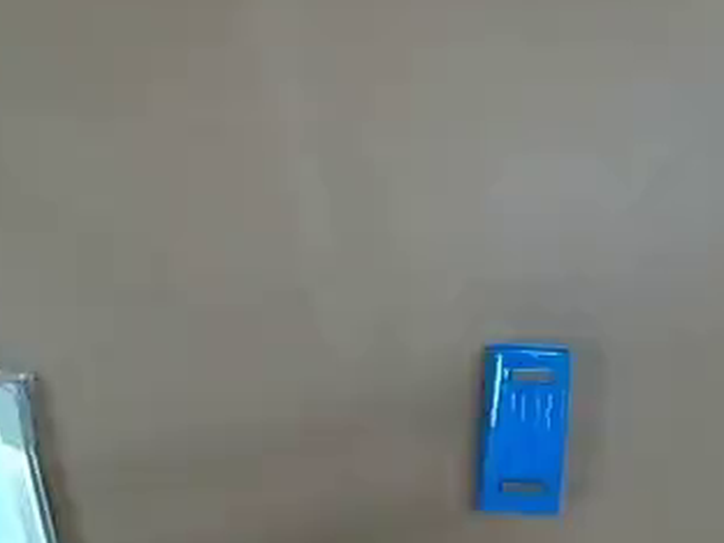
<question>Whats the length of the bright blue rectangular eraser</question>
<answer>approximately 10.7 centimetres</answer>
<question>Would the bright blue rectangular eraser make it through a 4 centimetres-wide passage? Write 1 for yes and 0 for no.</question>
<answer>0</answer>
<question>What is the distance between the camera and the bright blue rectangular eraser?</question>
<answer>approximately 56.3 centimetres</answer>
